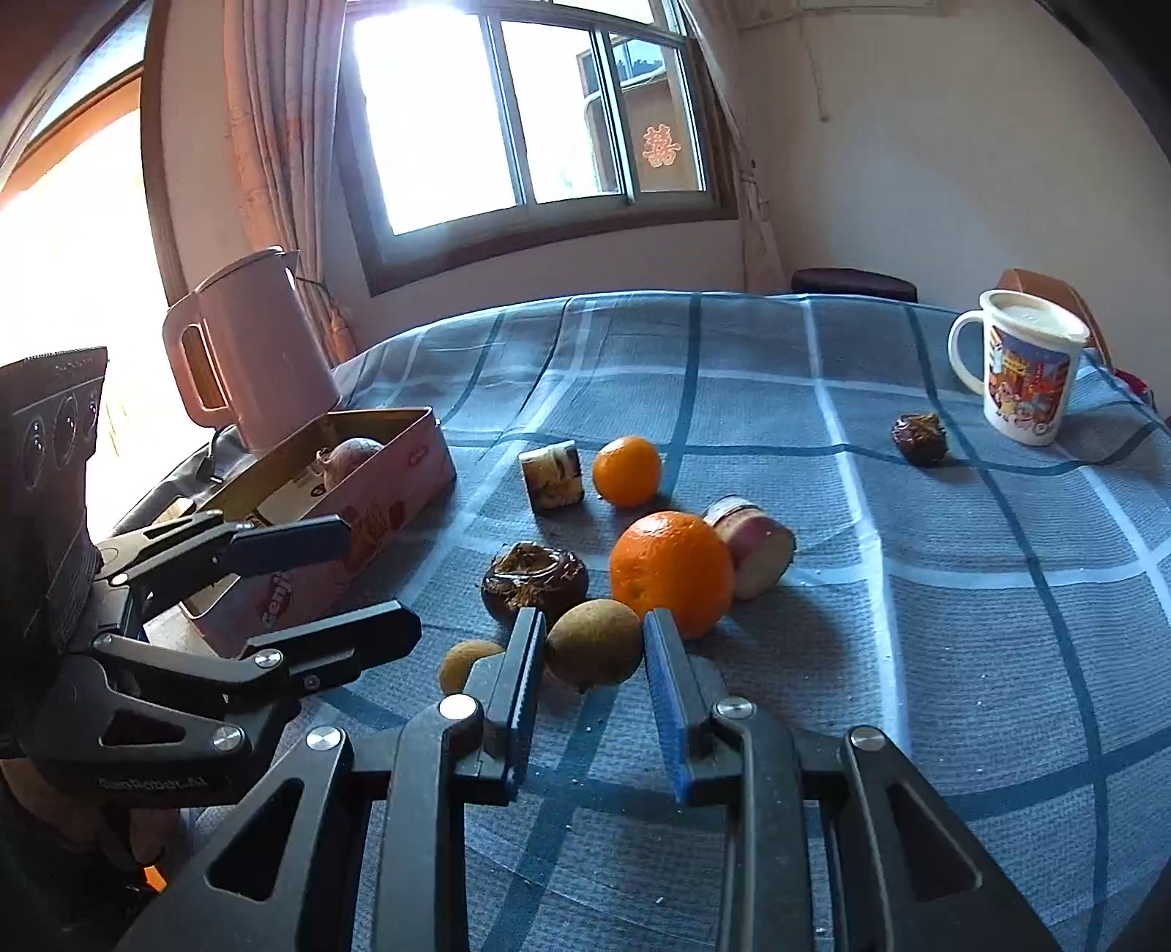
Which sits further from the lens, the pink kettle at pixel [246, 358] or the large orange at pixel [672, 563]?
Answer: The pink kettle.
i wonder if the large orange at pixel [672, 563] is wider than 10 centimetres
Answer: Nope.
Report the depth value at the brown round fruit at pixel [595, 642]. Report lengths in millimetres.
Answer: 116 millimetres.
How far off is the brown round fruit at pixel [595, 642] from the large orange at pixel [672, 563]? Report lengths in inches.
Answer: 1.6 inches.
